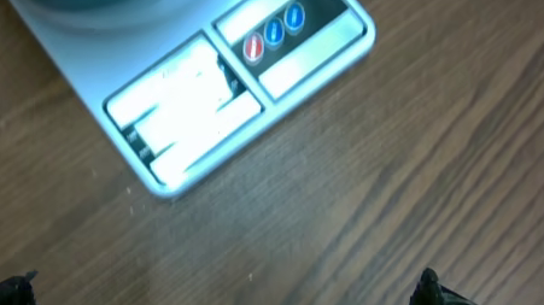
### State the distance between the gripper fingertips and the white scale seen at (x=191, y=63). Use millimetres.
Around 143 mm

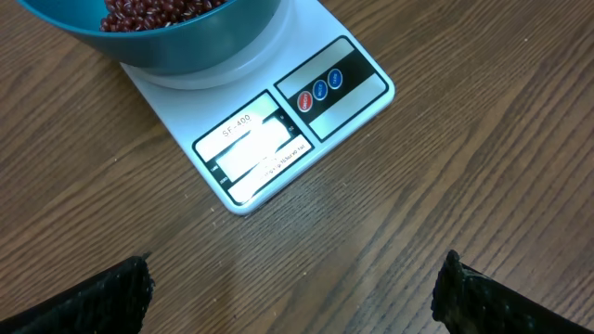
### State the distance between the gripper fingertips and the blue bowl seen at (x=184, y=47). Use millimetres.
Around 130 mm

